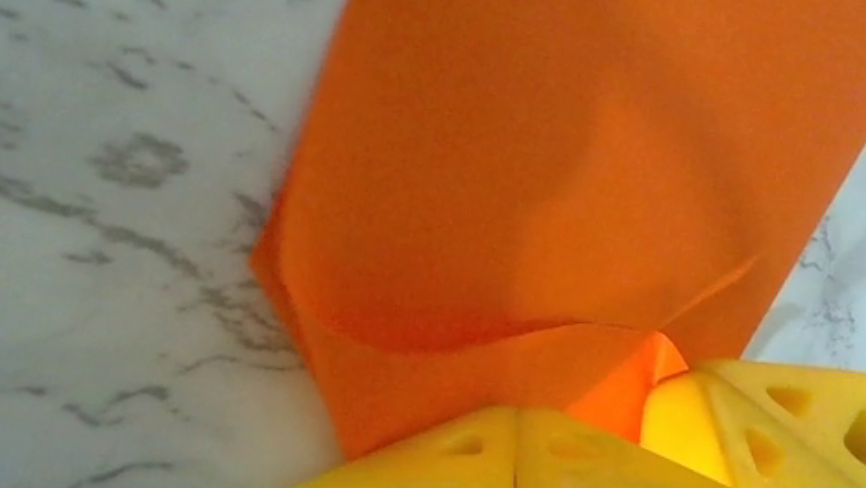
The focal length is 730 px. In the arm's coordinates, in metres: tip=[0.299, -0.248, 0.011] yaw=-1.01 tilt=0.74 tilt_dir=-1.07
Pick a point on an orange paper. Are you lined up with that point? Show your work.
Orange paper: at (645, 4)
Where the gripper would land, going straight down: (512, 444)
Error right in the picture ≈ 0.019 m
Error up in the picture ≈ 0.054 m
Picture right, in the arm's axes = (cos(yaw), sin(yaw)) = (cos(-1.01), sin(-1.01)) = (0.532, -0.847)
Picture up, in the arm's axes = (-sin(yaw), cos(yaw)) = (0.847, 0.532)
Move = error right × picture right + error up × picture up = 0.019 × (0.532, -0.847) + 0.054 × (0.847, 0.532) = (0.056, 0.013) m
New position = tip + move = (0.299, -0.248) + (0.056, 0.013) = (0.355, -0.235) m
Distance to move = √(0.056² + 0.013²) = 0.057 m
Lined up (within 0.02 m)? 0.057 ≥ 0.02, so no
